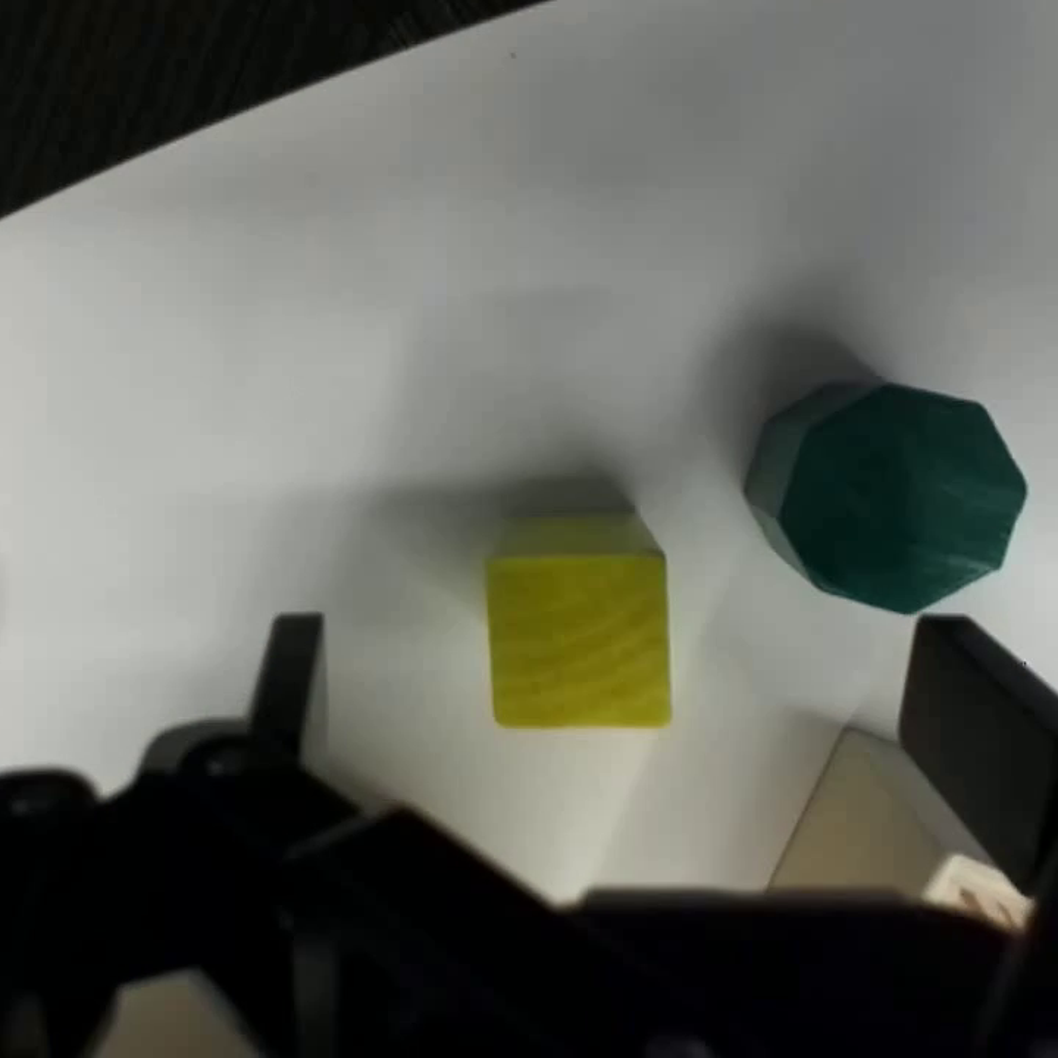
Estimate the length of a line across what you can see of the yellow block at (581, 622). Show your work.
True size ≈ 3.0 cm
Opposite edges: (489, 625), (666, 620)
Size in pixels = √((666 − 489)² + (625 − 620)²) = 177 px
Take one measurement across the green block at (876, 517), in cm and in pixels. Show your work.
True size ≈ 3.8 cm
Opposite edges: (853, 598), (915, 390)
Size in pixels = √((915 − 853)² + (598 − 390)²) = 217 px
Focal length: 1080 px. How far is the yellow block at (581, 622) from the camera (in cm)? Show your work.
Distance = focal length × true size / size in pixels = 1080 × 3.0 / 177 = 18.3 cm
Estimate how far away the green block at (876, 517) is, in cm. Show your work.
Distance = focal length × true size / size in pixels = 1080 × 3.8 / 217 = 18.9 cm
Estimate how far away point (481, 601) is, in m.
0.24
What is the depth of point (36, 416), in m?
0.24
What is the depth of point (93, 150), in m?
1.00
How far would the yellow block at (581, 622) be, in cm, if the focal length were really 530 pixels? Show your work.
Distance = focal length × true size / size in pixels = 530 × 3.0 / 177 = 9.0 cm
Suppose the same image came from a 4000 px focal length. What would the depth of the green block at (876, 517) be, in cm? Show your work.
Distance = focal length × true size / size in pixels = 4000 × 3.8 / 217 = 70.0 cm
